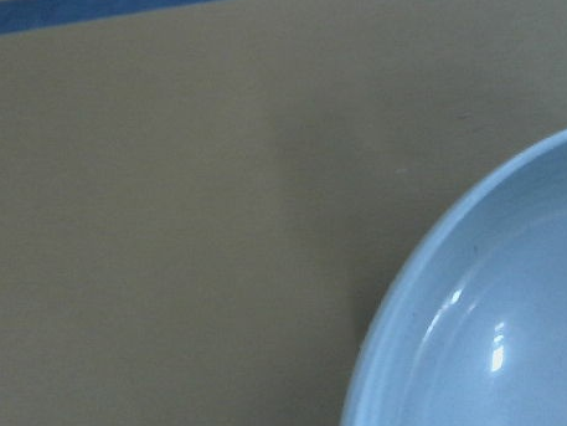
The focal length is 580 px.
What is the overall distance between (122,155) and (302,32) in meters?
0.069

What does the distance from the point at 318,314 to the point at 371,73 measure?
0.082m

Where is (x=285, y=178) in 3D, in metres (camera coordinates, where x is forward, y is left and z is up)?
(0.188, -0.001, 0.011)

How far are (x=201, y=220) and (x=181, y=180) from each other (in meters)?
0.014

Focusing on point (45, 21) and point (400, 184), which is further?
point (400, 184)

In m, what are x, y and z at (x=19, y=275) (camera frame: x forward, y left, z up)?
(0.175, 0.079, -0.018)

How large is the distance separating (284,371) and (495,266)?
7.6 centimetres

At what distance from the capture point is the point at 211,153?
18.3 cm

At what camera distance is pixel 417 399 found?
180 mm

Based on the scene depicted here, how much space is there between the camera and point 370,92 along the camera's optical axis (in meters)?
0.191

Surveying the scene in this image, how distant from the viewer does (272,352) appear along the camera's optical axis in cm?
19.2

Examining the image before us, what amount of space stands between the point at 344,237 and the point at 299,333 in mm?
35

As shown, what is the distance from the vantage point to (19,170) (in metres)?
0.173

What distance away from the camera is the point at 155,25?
0.177m

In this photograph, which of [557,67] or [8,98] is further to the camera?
[557,67]

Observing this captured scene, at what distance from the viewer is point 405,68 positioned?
0.632 feet

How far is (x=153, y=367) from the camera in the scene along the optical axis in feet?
0.607

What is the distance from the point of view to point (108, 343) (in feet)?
0.597

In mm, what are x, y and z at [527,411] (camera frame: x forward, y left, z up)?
(185, -78, -63)
